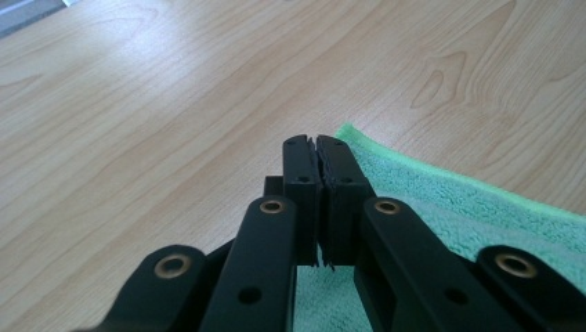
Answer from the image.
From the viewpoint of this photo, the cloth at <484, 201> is 14.7 cm away.
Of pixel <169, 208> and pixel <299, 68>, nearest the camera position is pixel <169, 208>.
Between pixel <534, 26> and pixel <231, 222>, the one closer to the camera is pixel <231, 222>.
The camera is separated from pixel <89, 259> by 13.3 cm.
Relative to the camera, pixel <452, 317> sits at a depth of 4.7 cm.
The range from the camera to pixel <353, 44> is 19.2 cm.
